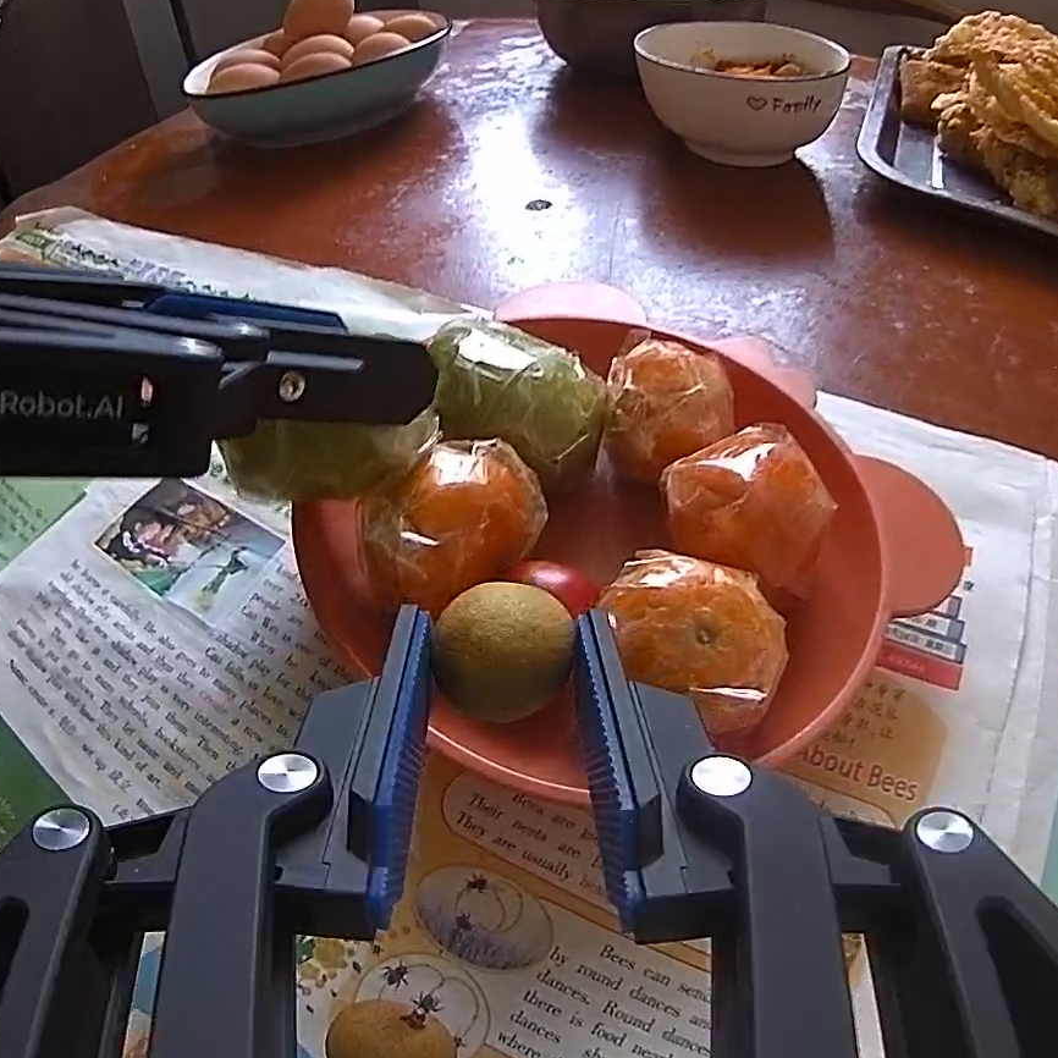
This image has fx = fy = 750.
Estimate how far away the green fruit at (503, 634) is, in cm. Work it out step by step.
Real size ≈ 2.3 cm
Opposite edges: (503, 582), (503, 722)
Size in pixels = 722 - 582 = 140 px
Distance from the camera = focal length · real size / size in pixels = 750 · 2.3 / 140 = 12.3 cm
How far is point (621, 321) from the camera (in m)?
0.225
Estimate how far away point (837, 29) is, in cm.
96.3
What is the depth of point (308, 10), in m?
0.438
